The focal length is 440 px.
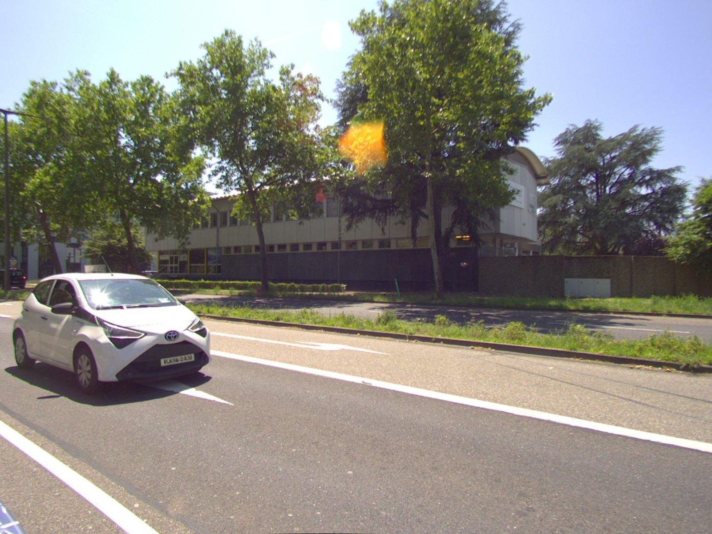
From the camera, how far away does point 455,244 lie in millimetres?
30040

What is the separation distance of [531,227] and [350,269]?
13657 millimetres

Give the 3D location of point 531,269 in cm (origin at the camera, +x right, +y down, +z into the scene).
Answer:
(1042, 16, 2735)

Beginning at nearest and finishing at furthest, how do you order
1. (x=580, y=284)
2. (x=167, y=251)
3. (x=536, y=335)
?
(x=536, y=335), (x=580, y=284), (x=167, y=251)

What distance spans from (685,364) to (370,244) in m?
29.2

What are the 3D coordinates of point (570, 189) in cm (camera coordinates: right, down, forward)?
(2332, -823, 5032)

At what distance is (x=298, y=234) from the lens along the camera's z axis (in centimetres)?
3722

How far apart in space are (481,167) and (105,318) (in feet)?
55.0

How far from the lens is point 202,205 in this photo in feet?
115

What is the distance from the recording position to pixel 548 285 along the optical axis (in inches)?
1056

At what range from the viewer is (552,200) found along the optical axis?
48.3 metres

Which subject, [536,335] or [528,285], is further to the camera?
[528,285]

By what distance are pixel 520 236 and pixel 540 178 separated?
7358 mm

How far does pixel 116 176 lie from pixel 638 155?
1920 inches

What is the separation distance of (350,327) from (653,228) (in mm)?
53996

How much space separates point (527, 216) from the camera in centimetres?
3169

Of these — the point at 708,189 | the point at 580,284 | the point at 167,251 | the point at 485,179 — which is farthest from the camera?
the point at 167,251

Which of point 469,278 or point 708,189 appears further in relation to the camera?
point 469,278

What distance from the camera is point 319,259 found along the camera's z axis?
120ft

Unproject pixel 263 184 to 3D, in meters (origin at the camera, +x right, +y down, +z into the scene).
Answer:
(-5.47, -4.69, 25.72)

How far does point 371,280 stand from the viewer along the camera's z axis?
33.5 meters

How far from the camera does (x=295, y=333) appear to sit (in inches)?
413

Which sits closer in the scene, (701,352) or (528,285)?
(701,352)
